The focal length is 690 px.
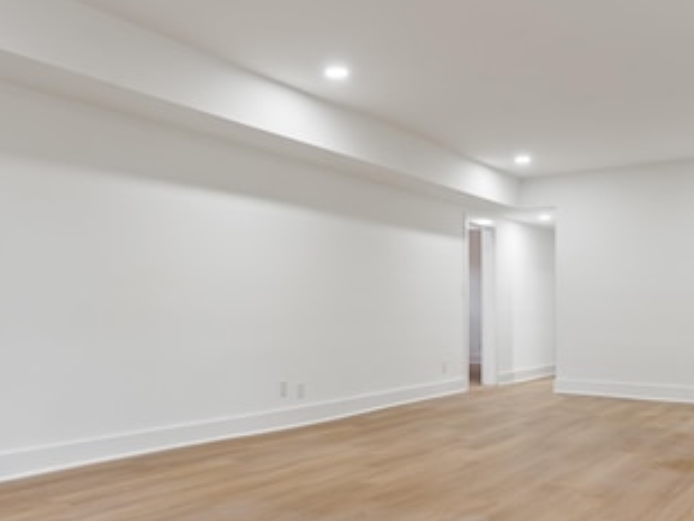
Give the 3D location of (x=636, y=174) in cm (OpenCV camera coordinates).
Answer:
(323, -95, 777)

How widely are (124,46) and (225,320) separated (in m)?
2.06

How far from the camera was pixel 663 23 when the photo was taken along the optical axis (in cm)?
401

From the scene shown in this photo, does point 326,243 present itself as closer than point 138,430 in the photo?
No

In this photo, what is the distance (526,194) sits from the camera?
27.9 feet

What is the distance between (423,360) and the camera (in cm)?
741

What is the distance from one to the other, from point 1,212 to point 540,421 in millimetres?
4436

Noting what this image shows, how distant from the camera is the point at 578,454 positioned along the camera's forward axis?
14.9ft

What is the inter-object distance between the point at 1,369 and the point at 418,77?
10.8 ft

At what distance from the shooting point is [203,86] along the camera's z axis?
178 inches

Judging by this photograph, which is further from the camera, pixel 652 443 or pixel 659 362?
pixel 659 362

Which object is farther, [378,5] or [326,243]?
[326,243]

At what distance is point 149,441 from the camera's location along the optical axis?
456cm

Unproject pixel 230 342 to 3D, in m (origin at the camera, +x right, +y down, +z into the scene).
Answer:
(-0.89, 0.63, 5.24)

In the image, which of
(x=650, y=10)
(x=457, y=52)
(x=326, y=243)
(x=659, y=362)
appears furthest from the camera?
(x=659, y=362)

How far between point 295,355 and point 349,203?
160 cm

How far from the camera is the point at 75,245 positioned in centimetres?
428

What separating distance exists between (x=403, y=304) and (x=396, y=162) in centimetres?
159

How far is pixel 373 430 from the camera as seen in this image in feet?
18.1

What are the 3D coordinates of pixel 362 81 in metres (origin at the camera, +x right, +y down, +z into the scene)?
(0.11, -1.28, 5.10)

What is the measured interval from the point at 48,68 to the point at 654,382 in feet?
21.6

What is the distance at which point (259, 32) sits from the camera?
423 centimetres

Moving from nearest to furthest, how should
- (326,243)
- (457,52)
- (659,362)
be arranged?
(457,52), (326,243), (659,362)
